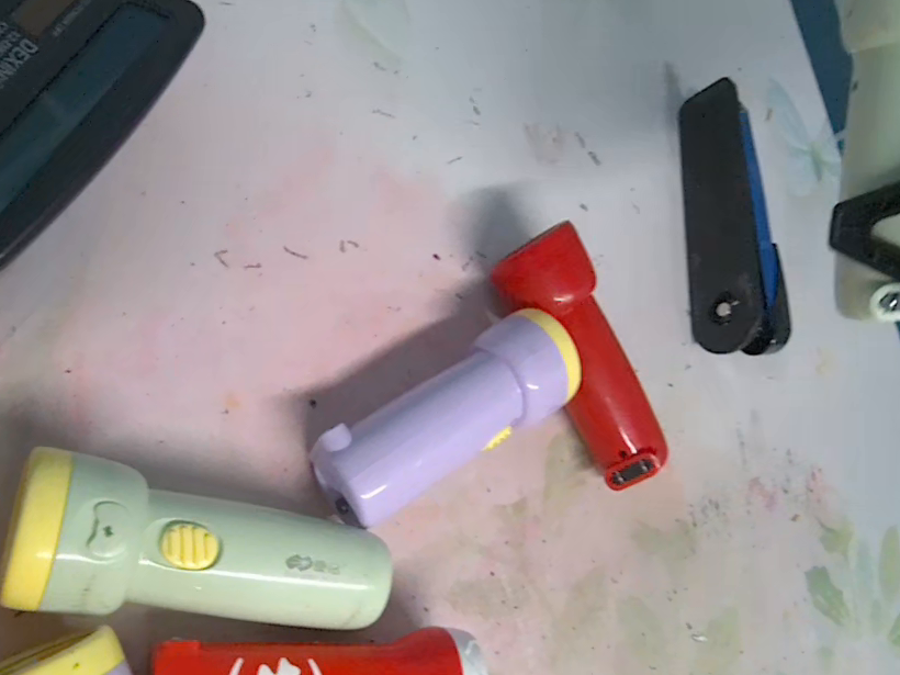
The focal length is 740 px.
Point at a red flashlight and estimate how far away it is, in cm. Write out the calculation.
Position in the image: (541, 277)
Endpoints: (527, 243), (645, 477)
Size in pixels = sqrt((645 - 527)^2 + (477 - 243)^2) = 262 px
True size: about 11.7 cm
Depth = focal length * true size / size in pixels = 740 * 11.7 / 262 = 33.0 cm
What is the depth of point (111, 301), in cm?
26.2
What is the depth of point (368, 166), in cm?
33.2
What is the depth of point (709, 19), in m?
0.502
